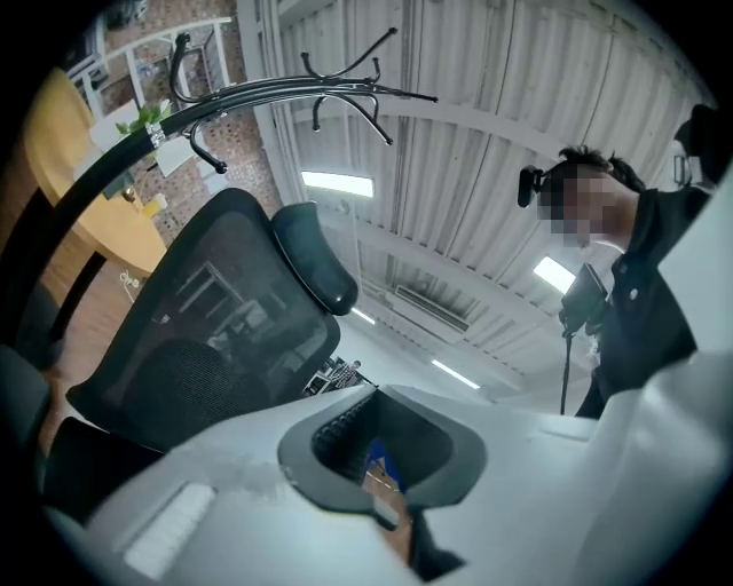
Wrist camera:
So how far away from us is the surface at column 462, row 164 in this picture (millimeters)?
around 1216 millimeters

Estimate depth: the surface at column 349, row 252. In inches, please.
around 113.7 inches

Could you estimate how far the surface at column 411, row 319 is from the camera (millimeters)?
around 2913 millimeters

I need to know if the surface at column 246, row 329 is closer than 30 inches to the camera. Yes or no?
yes

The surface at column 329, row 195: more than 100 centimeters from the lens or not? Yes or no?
yes

